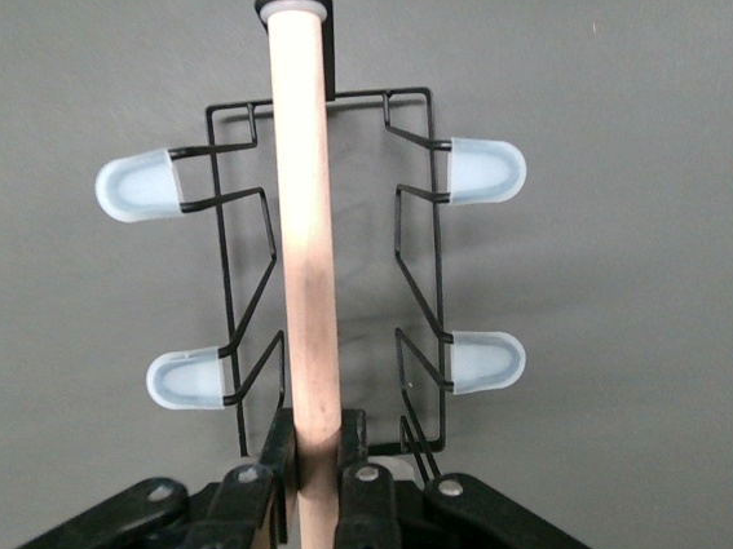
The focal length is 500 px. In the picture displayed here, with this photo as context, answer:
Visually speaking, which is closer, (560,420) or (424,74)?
(424,74)

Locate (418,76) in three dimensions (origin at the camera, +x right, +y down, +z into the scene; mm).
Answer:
(32, -121, 306)

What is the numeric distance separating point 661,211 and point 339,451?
0.931 feet

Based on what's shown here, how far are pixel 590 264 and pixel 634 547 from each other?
20.7cm

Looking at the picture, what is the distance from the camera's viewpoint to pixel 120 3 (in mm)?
292

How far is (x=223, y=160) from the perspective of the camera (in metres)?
0.31

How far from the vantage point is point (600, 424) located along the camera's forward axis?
1.127 ft

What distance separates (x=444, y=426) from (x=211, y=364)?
0.22 meters

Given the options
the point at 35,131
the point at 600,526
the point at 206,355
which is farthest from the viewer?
the point at 600,526

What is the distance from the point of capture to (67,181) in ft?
1.00

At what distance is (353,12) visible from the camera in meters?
0.30

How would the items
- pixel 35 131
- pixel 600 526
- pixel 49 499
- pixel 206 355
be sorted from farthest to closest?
pixel 600 526, pixel 49 499, pixel 35 131, pixel 206 355

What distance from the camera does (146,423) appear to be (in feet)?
1.07

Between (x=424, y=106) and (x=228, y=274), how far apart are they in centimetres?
16.1

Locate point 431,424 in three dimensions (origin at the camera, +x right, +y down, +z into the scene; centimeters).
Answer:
(4.3, 10.1, 33.7)

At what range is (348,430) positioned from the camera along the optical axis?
5.68 inches

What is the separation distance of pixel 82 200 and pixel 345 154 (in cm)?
16.7

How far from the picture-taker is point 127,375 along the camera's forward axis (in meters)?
0.32

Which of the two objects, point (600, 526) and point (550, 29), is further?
point (600, 526)

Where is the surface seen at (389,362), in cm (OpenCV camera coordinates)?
(1.5, 5.8, 33.0)

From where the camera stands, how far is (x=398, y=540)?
0.293 feet

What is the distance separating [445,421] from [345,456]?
22.1 centimetres

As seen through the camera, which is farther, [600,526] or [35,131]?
[600,526]
